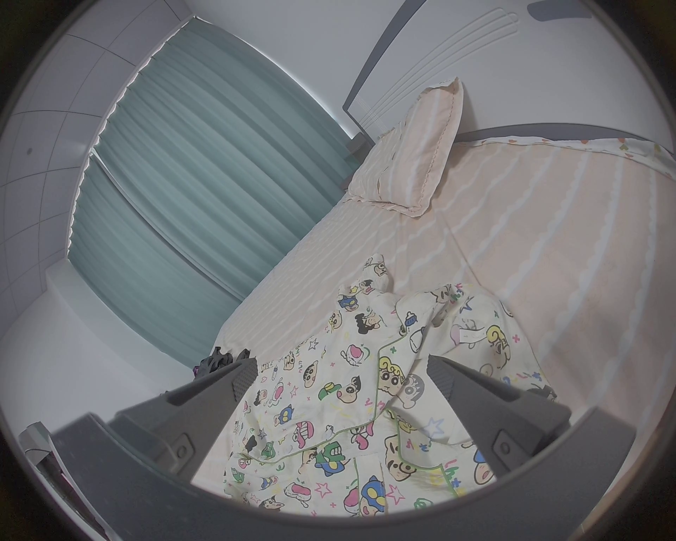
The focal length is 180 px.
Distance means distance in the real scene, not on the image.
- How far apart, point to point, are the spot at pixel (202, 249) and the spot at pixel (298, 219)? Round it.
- 0.91 m
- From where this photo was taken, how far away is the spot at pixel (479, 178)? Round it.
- 0.31 m
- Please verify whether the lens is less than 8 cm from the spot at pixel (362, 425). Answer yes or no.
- No
